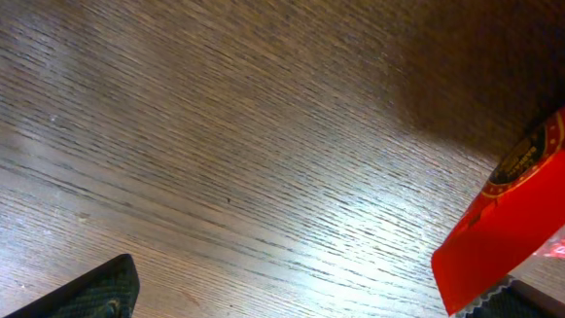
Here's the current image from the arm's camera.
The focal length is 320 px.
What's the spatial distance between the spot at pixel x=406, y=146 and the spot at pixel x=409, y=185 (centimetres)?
1.8 cm
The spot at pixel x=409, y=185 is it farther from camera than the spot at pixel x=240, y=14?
yes
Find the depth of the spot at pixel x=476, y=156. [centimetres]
11.6 cm
